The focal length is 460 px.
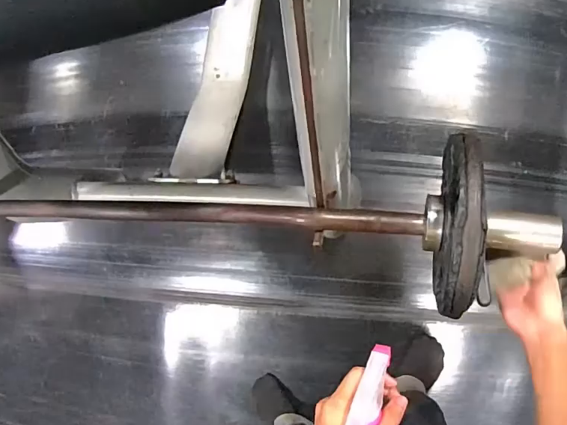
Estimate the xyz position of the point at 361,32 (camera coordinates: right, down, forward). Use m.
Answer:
(0.166, -0.435, 1.038)

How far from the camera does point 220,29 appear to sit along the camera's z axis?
104.3cm

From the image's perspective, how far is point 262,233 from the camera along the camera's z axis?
113.9 centimetres

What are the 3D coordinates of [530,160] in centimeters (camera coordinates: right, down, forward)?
(57.2, -13.8, 97.1)

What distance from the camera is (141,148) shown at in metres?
1.217

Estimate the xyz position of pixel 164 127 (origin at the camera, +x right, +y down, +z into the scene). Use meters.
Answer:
(-0.323, -0.228, 1.192)

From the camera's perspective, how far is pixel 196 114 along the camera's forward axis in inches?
39.27

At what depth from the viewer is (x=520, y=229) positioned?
50.2 cm

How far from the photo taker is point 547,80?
0.953 m

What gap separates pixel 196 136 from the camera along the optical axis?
96.1cm

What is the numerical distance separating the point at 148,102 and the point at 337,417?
1.043 m

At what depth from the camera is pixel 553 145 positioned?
951mm

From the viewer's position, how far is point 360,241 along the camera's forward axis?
1108mm

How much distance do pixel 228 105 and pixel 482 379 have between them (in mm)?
913
